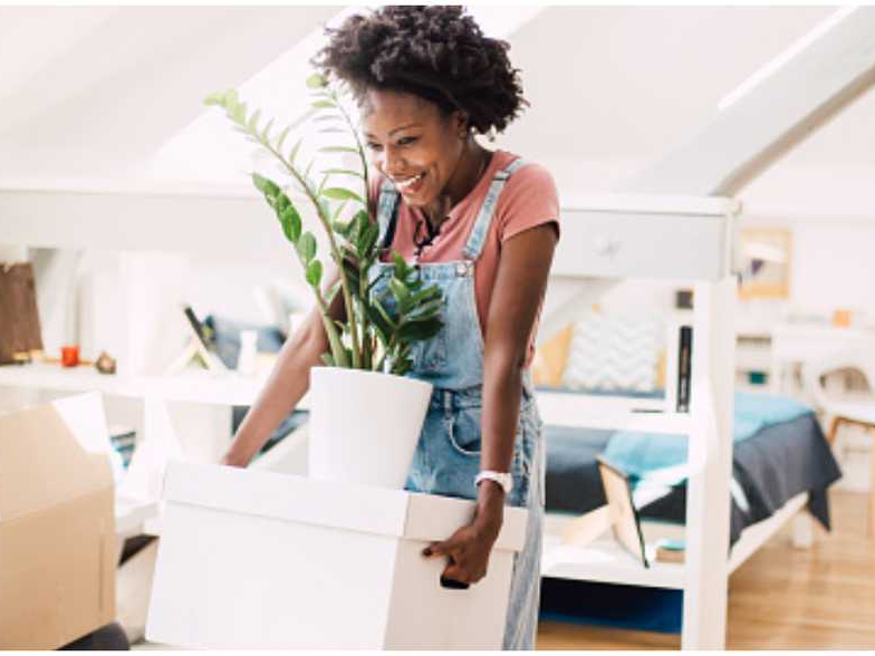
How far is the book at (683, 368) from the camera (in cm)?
325.6
